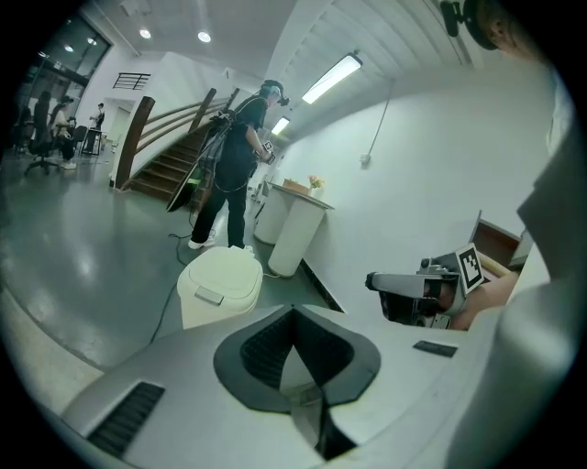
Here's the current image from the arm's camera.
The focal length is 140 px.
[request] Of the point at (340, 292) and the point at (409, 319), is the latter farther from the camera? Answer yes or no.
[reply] No
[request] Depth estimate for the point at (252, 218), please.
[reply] 2.78 m
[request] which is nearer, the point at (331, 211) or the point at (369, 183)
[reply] The point at (369, 183)
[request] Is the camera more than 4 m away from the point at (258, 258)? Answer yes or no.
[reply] No
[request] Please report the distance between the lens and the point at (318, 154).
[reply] 2.13 m
